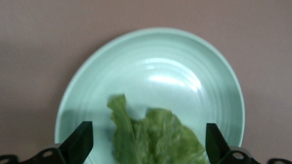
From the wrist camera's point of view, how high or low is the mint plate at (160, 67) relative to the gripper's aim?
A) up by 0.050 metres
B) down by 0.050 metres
A) up by 0.050 metres
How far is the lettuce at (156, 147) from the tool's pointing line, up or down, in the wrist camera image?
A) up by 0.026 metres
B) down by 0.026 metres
B) down by 0.026 metres
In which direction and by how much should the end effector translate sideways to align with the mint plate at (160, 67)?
right by 0.009 metres
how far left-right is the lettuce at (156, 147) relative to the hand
right by 0.005 metres
